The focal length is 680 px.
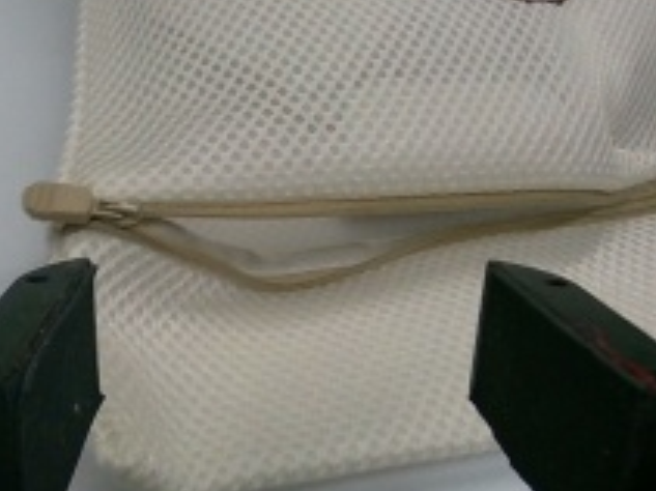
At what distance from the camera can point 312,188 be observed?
0.576 feet

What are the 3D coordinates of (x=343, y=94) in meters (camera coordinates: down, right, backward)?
(-0.040, 0.003, -0.184)

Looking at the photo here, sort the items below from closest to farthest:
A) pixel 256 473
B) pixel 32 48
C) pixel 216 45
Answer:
1. pixel 256 473
2. pixel 216 45
3. pixel 32 48

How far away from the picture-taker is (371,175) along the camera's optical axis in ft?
0.593

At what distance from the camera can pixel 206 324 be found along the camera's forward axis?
0.171 meters

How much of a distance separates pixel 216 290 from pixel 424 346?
0.186 ft

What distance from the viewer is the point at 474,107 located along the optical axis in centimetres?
19.7

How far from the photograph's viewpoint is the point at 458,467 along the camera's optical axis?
164 mm

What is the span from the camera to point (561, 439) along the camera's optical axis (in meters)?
0.084

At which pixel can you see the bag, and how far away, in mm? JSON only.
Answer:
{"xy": [309, 402], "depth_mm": 164}

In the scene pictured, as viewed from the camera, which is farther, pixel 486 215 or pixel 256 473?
pixel 486 215

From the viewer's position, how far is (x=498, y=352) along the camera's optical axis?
0.098m

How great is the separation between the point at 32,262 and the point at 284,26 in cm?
9.8

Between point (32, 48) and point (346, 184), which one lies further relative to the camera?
point (32, 48)

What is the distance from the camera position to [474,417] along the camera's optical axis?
0.561 ft

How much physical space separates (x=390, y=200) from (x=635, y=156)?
0.343 feet

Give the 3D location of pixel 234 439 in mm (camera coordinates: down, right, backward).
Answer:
(45, -22, -153)

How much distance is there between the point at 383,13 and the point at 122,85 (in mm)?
77
